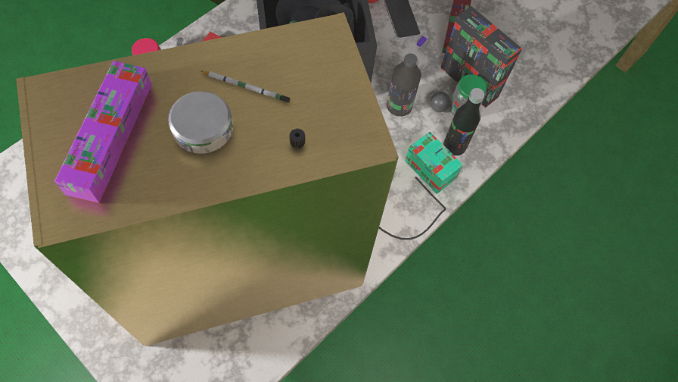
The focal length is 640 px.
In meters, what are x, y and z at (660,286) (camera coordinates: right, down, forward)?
(1.192, 0.355, 2.362)

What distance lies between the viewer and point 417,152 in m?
1.510

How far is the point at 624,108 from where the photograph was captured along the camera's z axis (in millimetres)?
2697

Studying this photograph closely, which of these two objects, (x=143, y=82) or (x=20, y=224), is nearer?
(x=143, y=82)

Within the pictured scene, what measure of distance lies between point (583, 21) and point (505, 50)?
464 millimetres

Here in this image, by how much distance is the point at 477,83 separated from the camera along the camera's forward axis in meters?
1.565

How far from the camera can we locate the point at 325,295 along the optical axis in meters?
1.420

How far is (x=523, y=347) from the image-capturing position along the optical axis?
224.1 centimetres

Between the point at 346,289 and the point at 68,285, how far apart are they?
61.6 cm

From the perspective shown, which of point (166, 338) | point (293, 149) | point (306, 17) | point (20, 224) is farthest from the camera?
point (306, 17)

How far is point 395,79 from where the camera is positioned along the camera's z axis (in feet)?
4.995

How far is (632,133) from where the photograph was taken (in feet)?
8.678

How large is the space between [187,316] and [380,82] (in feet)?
2.605

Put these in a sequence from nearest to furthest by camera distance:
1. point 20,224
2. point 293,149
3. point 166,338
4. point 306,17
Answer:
point 293,149, point 166,338, point 20,224, point 306,17

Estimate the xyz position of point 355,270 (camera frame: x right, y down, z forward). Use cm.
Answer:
(3.4, 16.5, 131.9)

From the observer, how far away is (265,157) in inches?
34.87

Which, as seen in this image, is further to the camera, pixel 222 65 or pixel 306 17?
pixel 306 17

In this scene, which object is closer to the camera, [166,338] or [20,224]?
[166,338]

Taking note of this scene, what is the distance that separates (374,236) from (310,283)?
21.9cm

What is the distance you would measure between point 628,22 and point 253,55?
130.8 cm

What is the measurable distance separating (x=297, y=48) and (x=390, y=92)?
25.28 inches

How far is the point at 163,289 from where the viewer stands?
42.73 inches

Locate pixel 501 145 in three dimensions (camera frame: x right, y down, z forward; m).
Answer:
(0.412, -0.114, 1.617)
